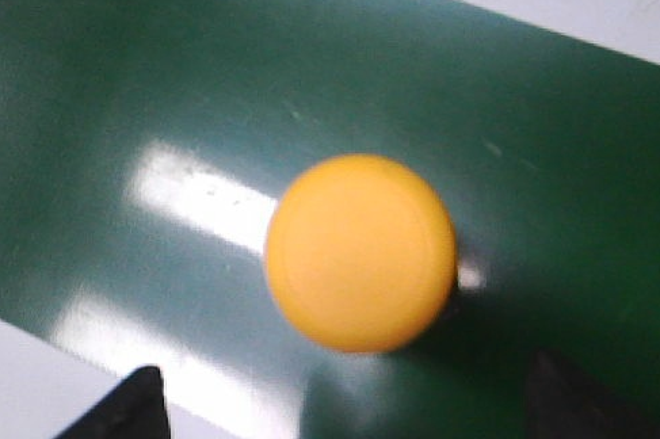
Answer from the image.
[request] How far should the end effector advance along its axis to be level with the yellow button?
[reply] About 0.5 inches along the axis.
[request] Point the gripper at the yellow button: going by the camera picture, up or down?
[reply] Shift up, then it points at the yellow button.
